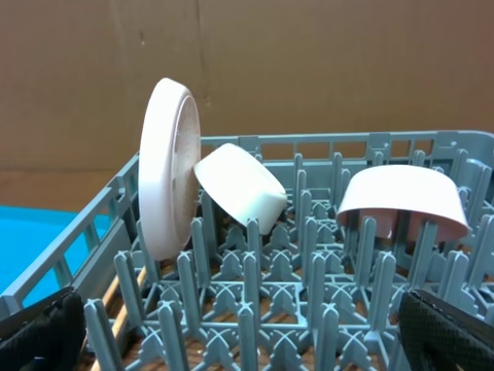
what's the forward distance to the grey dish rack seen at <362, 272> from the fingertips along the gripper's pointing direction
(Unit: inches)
7.4 inches
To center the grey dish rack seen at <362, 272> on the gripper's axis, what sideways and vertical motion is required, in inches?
Right 4.6 inches; down 5.6 inches
